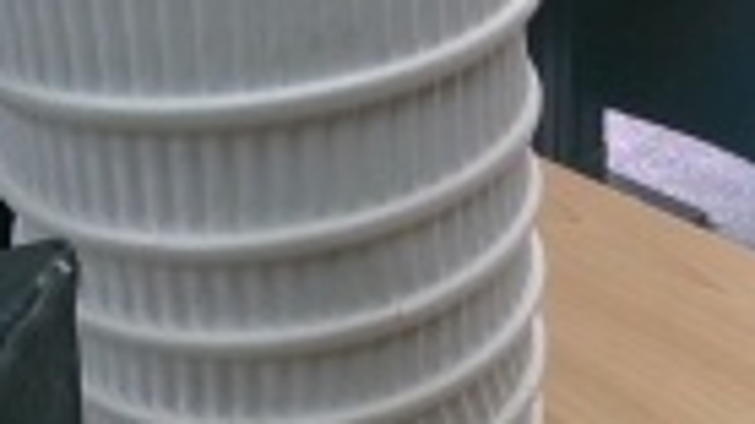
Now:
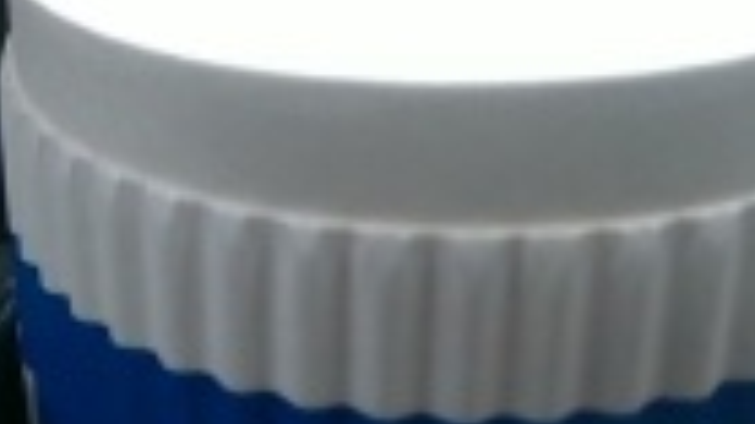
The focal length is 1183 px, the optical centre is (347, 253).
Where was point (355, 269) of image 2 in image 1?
out of view
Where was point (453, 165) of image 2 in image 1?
out of view
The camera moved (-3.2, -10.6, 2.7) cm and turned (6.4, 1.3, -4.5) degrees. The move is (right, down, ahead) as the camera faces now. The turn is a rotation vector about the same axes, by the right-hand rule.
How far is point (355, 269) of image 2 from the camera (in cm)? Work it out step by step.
In image 1: out of view, so can't triangulate
Depth by eye ≈ 6.1 cm
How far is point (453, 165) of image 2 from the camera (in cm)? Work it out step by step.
In image 1: out of view, so can't triangulate
Depth by eye ≈ 5.9 cm
